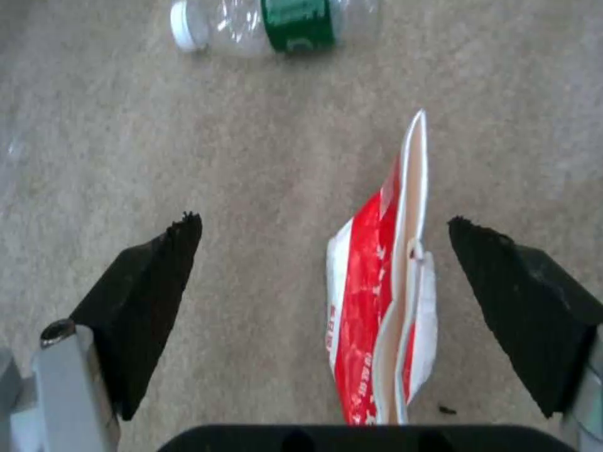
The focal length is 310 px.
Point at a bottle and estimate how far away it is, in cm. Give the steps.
Pixel: (235, 27)
Endpoints: (171, 28), (379, 28)
Apparent span = 379 − 171 = 208 px
Actual span ≈ 19.4 cm
Depth = focal length × actual span ÷ apparent span = 310 × 19.4 ÷ 208 = 28.9 cm
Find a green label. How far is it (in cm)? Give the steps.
Pixel: (298, 24)
Endpoints: (265, 27), (330, 20)
Apparent span = √((330 − 265)² + (27 − 20)²) = 65 px
Actual span ≈ 5.4 cm
Depth = focal length × actual span ÷ apparent span = 310 × 5.4 ÷ 65 = 25.8 cm
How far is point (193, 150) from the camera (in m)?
0.30
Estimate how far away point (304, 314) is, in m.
0.26
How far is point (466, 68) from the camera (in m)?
0.26
